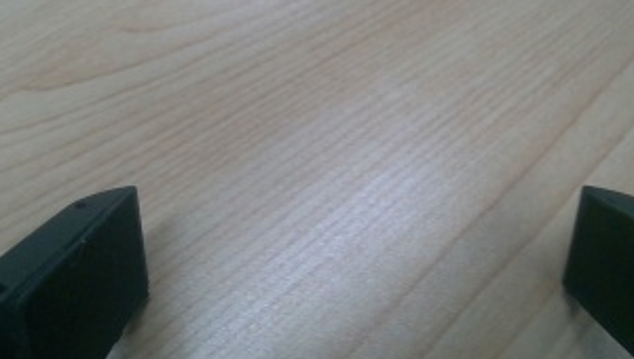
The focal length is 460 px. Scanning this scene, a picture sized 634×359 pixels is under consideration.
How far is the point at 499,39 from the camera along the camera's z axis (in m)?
0.135

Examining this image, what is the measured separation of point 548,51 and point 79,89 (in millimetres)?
133

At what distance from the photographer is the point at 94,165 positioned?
0.374 ft

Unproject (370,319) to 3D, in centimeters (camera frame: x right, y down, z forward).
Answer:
(1.2, 3.1, 10.1)

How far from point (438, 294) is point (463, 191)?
2.7cm

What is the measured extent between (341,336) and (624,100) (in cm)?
10.0

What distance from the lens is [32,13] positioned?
134 millimetres

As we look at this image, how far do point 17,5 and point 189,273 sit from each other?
0.332 feet

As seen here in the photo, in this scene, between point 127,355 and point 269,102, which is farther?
point 269,102

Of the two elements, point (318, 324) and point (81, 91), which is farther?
point (81, 91)

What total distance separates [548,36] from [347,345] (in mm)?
105

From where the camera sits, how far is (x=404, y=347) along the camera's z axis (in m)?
0.099

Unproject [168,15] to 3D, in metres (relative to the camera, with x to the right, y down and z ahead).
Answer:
(-0.044, -0.049, 0.135)

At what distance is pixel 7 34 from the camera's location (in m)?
0.131

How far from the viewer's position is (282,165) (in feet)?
0.379

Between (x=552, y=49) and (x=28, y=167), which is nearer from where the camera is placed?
(x=28, y=167)

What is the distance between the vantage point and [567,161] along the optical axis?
0.118 metres

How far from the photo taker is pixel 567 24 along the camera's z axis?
0.138m

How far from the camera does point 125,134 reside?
118mm

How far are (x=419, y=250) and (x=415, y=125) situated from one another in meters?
0.034

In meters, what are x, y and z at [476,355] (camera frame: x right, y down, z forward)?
(0.034, 0.038, 0.098)
